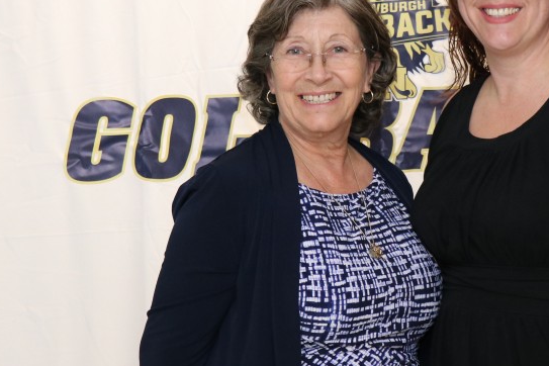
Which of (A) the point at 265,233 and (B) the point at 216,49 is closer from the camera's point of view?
(A) the point at 265,233

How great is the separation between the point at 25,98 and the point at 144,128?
328 millimetres

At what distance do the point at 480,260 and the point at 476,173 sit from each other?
0.15 metres

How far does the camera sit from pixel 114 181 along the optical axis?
2596 millimetres

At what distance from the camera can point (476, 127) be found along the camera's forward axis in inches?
69.1

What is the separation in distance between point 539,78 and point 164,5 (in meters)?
1.18

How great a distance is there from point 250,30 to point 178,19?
789 millimetres

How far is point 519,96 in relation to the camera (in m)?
1.70

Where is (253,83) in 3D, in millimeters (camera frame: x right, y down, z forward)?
(-39, -186, 1802)

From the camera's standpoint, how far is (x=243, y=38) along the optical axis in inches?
99.3

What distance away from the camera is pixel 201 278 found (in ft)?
5.35

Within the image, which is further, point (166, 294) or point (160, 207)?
point (160, 207)

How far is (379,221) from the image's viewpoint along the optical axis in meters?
1.76

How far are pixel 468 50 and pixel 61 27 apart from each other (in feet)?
3.81

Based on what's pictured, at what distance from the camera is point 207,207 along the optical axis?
1.63 m

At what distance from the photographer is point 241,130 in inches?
101

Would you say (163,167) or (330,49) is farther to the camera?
(163,167)

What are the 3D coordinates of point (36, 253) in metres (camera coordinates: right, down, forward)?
(-0.63, 0.19, 2.65)

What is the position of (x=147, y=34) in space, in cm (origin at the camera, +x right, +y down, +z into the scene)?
(-33, -39, 255)

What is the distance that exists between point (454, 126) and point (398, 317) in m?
0.39

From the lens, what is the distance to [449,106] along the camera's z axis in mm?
1884
